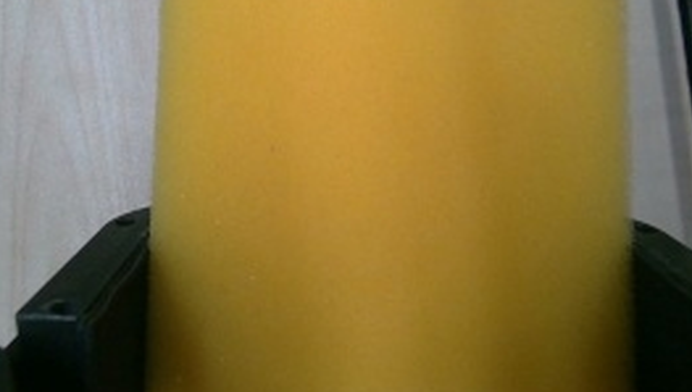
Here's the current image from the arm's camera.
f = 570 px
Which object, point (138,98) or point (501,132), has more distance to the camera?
point (138,98)
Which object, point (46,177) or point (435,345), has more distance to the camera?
point (46,177)
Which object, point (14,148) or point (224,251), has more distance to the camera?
point (14,148)
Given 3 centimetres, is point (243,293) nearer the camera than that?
no
